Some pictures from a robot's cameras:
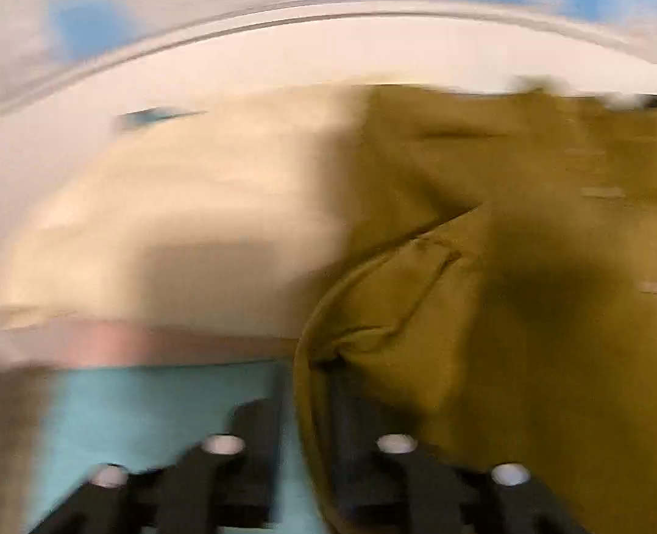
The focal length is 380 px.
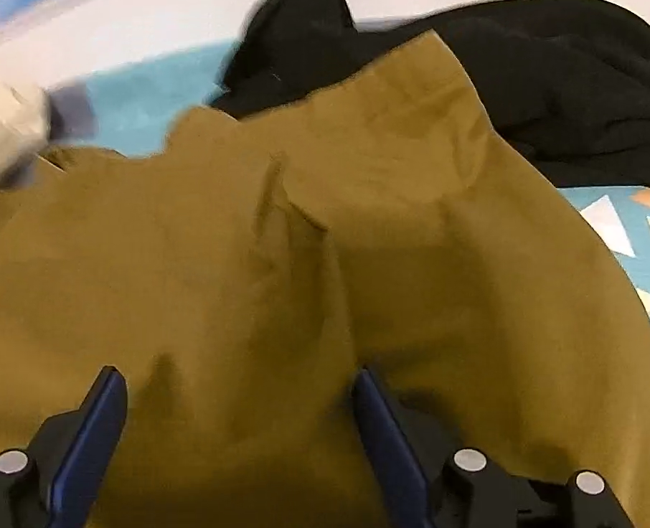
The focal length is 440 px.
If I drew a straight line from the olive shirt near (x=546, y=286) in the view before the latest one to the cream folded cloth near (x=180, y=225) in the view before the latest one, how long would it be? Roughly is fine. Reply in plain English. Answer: I'd say 0.23 m.
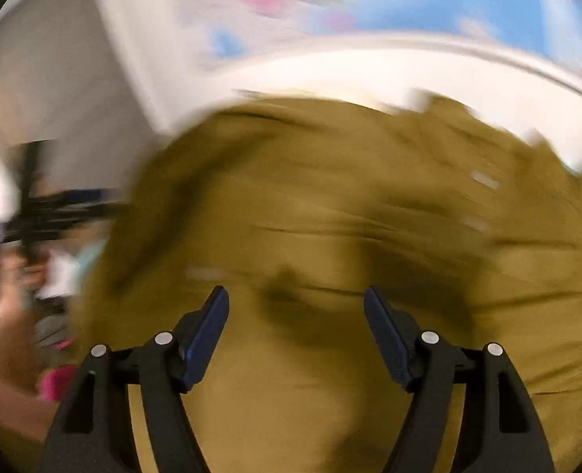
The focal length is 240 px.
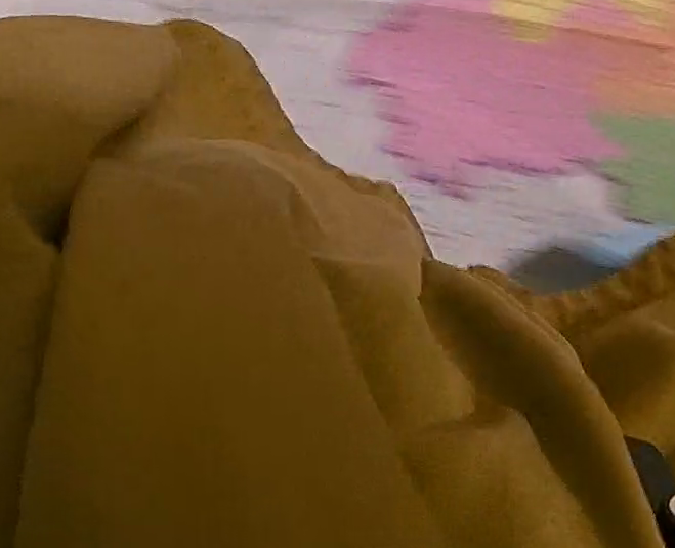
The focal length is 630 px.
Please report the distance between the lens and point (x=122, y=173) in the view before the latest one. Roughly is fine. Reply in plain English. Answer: Point (x=122, y=173) in the view before the latest one sits about 1.12 m away.
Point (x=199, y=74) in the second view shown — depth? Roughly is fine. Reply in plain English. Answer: Looks like 0.39 m.
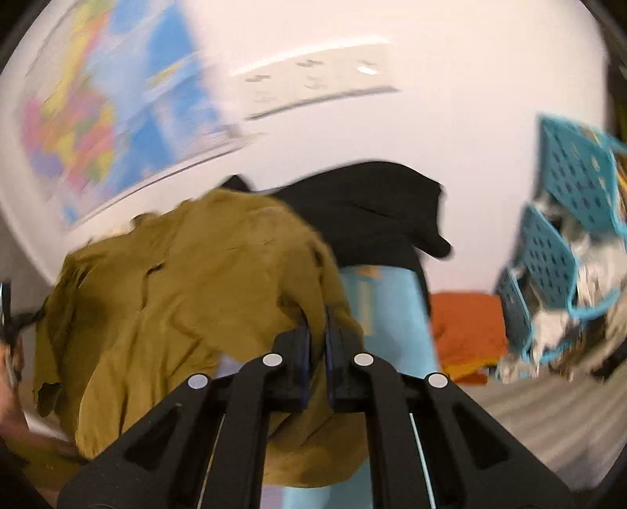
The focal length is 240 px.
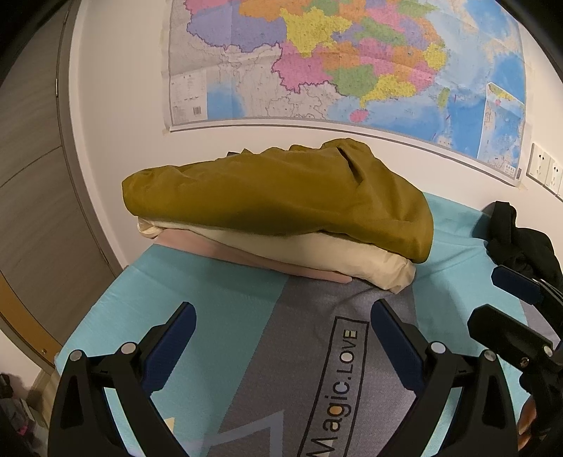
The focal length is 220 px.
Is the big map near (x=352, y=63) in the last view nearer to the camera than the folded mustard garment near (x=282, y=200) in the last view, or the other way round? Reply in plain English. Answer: The folded mustard garment, by the look of it.
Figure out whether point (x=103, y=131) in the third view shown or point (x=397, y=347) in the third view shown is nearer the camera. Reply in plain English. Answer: Point (x=397, y=347) in the third view shown is closest.
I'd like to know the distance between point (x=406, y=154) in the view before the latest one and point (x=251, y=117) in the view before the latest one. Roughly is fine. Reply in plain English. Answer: Approximately 0.30 m.
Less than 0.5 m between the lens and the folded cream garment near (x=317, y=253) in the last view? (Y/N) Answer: Y.
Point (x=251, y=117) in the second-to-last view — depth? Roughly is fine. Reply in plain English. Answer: 0.38 m.
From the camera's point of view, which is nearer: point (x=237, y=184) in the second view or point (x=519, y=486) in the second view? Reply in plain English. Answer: Point (x=519, y=486) in the second view, I think.
